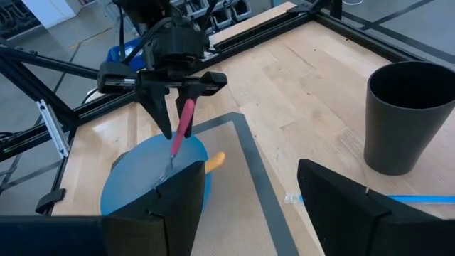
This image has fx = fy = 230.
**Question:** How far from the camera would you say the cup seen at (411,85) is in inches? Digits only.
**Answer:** 10.2

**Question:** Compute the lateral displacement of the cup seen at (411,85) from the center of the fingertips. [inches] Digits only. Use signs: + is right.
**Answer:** 7.8

